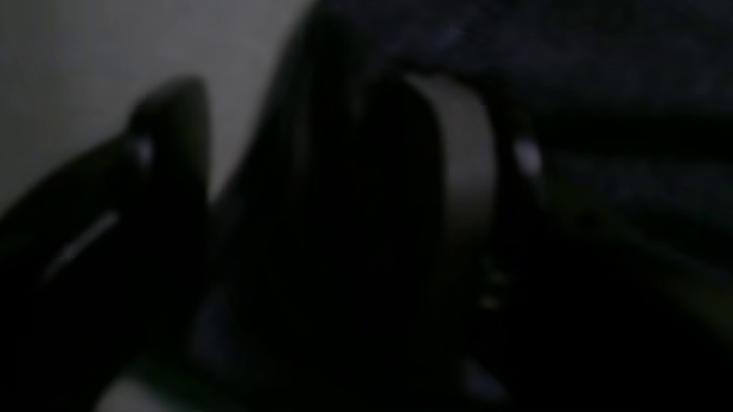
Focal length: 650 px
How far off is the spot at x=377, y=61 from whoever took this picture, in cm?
about 11.8 centimeters
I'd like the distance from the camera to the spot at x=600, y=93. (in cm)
about 13.1 centimeters
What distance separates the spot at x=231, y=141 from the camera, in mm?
about 111 millimeters
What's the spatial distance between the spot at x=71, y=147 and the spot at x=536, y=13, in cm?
about 9.3 centimeters
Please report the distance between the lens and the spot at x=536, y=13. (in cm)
about 12.9 centimeters
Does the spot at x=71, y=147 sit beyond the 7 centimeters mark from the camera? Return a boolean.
true
